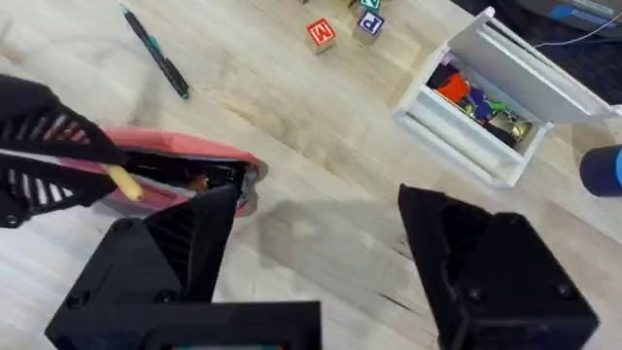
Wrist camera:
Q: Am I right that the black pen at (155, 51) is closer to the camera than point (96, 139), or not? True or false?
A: false
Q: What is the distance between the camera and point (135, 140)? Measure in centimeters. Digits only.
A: 40.8
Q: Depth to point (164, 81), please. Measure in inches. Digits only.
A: 18.2
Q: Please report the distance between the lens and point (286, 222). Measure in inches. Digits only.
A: 18.3
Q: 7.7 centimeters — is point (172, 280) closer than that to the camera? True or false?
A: false
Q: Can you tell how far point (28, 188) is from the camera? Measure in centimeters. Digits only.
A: 21.6
